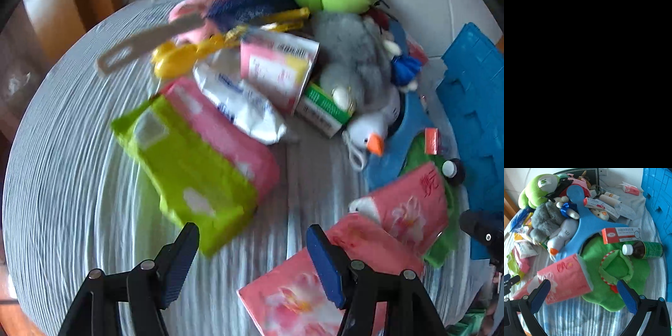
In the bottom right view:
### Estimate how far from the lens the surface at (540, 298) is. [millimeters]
69 mm.

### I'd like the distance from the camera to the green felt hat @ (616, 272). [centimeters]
18.4 cm.

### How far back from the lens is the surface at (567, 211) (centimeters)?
18.9 cm.

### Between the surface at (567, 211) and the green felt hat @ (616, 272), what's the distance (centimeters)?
19.9 cm.

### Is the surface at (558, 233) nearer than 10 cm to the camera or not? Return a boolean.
False

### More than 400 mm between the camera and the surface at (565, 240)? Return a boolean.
False

